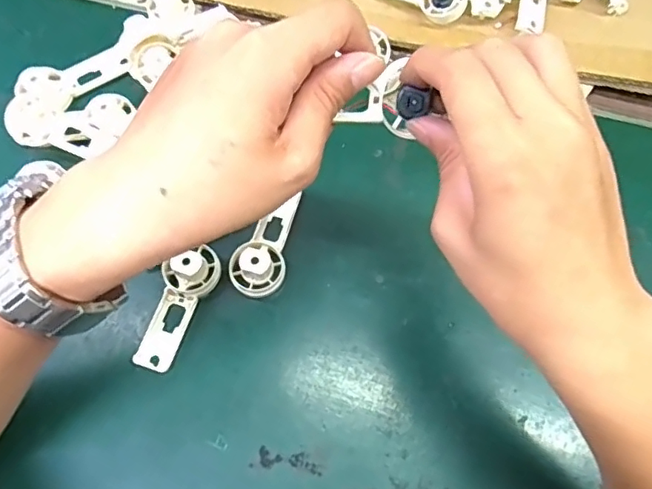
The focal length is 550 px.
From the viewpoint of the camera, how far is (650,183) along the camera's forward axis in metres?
0.440

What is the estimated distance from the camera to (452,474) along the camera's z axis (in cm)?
36.3

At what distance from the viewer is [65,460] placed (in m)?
0.361

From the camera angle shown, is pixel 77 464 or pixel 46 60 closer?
pixel 77 464

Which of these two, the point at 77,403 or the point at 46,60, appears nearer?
the point at 77,403

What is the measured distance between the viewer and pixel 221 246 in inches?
15.96

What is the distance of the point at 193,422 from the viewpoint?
1.232ft

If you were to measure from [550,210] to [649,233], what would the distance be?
27.7cm

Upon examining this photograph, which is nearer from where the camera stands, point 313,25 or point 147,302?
point 313,25

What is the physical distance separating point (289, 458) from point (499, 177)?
0.249 m

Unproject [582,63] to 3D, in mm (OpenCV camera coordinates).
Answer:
(217, -153, 456)

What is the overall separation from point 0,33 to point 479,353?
1.559 ft

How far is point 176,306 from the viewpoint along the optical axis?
0.402 m

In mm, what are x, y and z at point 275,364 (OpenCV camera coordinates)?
(-35, 85, 389)

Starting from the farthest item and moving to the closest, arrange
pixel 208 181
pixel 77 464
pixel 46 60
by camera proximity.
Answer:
1. pixel 46 60
2. pixel 77 464
3. pixel 208 181

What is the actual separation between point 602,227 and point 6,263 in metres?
0.246

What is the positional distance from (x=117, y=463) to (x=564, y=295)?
0.300 metres

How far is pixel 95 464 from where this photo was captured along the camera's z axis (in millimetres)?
362

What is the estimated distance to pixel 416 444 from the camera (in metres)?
0.371

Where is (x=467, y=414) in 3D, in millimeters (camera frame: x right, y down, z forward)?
(97, 117, 375)

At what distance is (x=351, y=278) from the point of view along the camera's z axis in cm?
40.9

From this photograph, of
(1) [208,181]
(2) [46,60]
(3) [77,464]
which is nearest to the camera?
(1) [208,181]

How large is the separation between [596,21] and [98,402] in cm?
50.7
